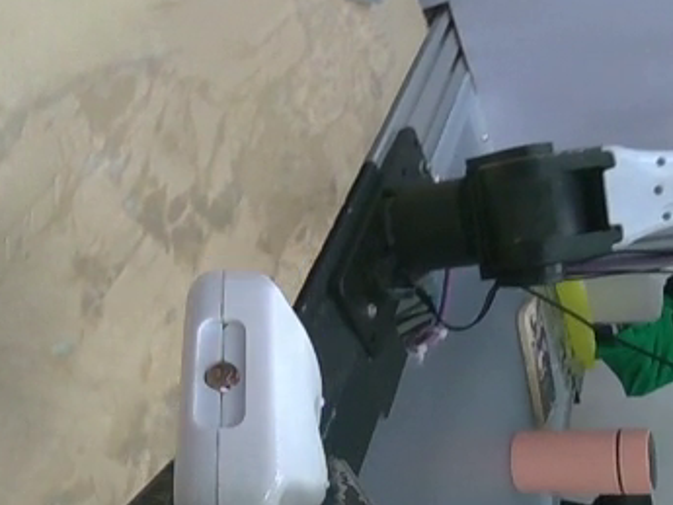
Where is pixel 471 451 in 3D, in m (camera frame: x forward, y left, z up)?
(0.671, -0.120, -0.178)

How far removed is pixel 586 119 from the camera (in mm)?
786

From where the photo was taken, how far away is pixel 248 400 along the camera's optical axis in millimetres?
106

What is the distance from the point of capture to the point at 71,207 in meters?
0.305

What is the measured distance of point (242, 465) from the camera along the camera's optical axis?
101mm

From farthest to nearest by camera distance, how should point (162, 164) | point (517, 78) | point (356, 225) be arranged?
1. point (517, 78)
2. point (356, 225)
3. point (162, 164)

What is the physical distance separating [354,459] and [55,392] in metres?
0.239

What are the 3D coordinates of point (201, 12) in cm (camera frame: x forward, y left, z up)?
(40.6, 7.0, 12.3)

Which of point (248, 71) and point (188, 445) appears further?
point (248, 71)

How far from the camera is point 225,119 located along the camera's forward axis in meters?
0.413

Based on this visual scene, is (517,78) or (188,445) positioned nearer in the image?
(188,445)

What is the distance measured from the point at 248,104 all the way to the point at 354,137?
0.135m

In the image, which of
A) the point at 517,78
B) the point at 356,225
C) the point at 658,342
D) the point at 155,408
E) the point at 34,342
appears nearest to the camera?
the point at 34,342

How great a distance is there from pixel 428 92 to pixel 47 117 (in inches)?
17.45

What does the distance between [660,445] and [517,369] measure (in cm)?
207.0

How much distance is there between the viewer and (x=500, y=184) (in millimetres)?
482

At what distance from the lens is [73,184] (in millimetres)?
308

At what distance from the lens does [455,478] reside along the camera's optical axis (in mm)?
633

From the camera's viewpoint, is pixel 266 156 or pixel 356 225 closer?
pixel 266 156

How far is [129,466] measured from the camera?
0.313 metres

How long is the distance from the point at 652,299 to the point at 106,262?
920mm

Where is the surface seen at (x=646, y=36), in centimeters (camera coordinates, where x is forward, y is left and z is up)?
(71.8, -27.8, 19.2)
